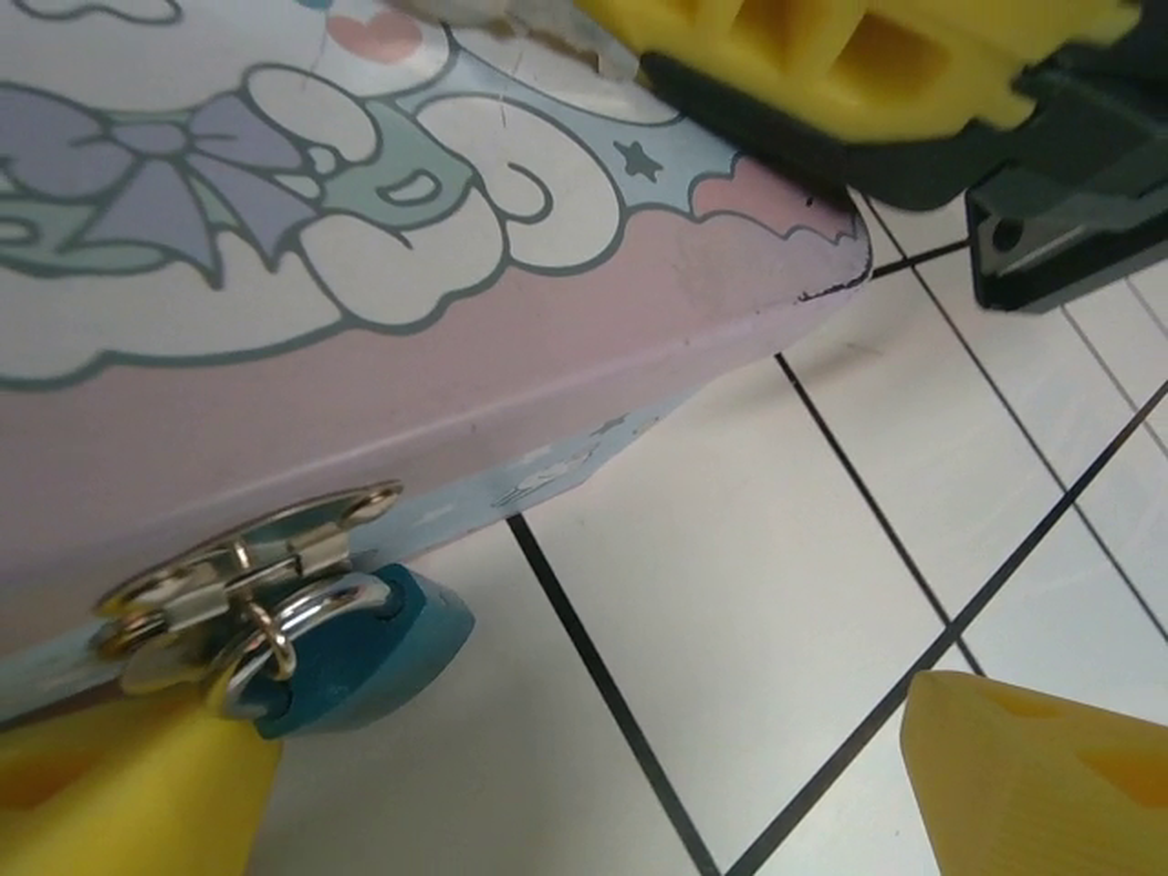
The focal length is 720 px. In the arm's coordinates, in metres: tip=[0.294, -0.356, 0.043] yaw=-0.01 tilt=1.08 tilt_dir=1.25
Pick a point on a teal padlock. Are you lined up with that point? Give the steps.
Teal padlock: pixel (395, 628)
Where the gripper would land, going straight down: (488, 739)
Error right in the image ≈ -0.025 m
Error up in the image ≈ 0.007 m
Image right, in the arm's axes = (cos(yaw), sin(yaw)) = (cos(-0.01), sin(-0.01)) = (1.000, -0.010)
Image up, in the arm's axes = (-sin(yaw), cos(yaw)) = (0.010, 1.000)
Move = error right × image right + error up × image up = -0.025 × (1.000, -0.010) + 0.007 × (0.010, 1.000) = (-0.025, 0.007) m
New position = tip + move = (0.294, -0.356) + (-0.025, 0.007) = (0.269, -0.349) m
Distance to move = √((-0.025)² + 0.007²) = 0.026 m
Lined up (within 0.02 m)? 0.026 ≥ 0.02, so no
